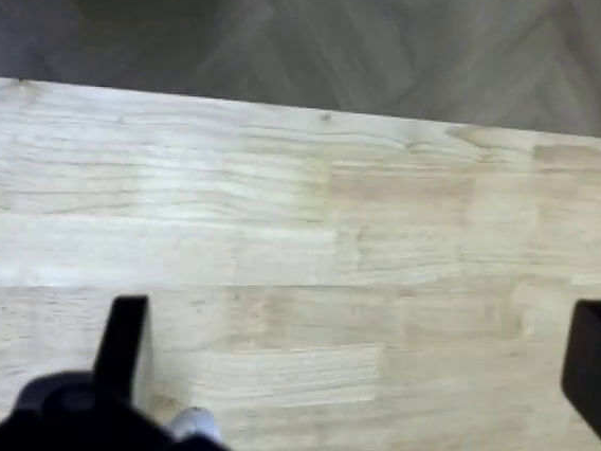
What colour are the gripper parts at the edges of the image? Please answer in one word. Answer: Black
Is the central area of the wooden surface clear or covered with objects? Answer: The central area of the wooden surface is clear.
How far away does pixel 61,28 sit from the point where this was shot? (in millimetres) Return JSON. Answer: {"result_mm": 1317}
What's the as-the-crow-flies distance from pixel 470,11 to the table at 224,188? (in millimetres) Return JSON. Answer: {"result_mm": 1347}
How far would I have to move to get from pixel 570,416 to pixel 169,383 in a straight line? (in millimetres) Return JSON. Answer: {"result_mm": 436}
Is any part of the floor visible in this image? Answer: Yes, part of the floor is visible along the top of the image.
